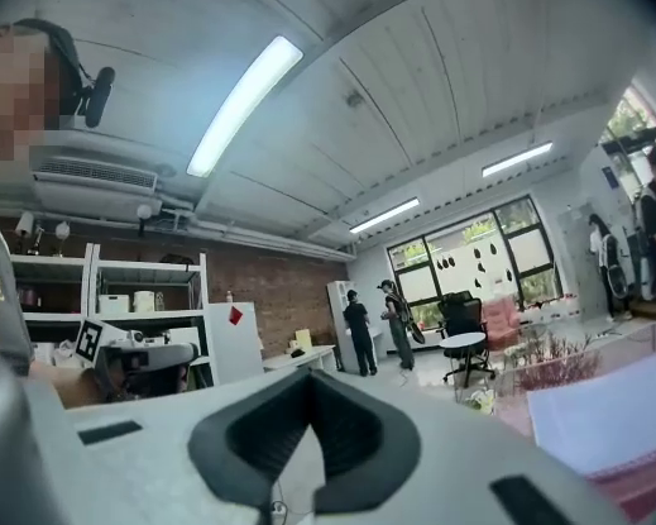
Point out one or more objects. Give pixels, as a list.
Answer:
- notebook (618,419)

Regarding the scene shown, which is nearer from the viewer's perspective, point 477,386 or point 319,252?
point 477,386

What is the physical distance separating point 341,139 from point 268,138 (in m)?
0.684

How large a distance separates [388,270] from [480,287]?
1.927m

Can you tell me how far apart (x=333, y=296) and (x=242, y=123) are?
10.529 feet

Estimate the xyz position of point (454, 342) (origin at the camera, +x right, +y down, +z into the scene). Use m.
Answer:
(1.231, 0.744, 1.581)

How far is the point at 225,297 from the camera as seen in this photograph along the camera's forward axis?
7.091 ft

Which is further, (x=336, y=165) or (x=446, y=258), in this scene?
(x=446, y=258)

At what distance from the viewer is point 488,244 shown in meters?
3.202

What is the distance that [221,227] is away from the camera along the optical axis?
2.030 meters

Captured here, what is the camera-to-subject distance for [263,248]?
291.1 centimetres

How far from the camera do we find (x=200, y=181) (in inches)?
66.77

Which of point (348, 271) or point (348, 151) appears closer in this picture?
point (348, 151)

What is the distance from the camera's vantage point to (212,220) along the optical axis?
2407 millimetres

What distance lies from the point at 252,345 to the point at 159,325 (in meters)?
0.927

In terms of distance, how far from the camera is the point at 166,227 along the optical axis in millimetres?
1693

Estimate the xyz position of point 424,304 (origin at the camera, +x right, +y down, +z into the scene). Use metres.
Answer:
(2.060, 0.864, 3.813)

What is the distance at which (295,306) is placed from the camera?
119.93 inches
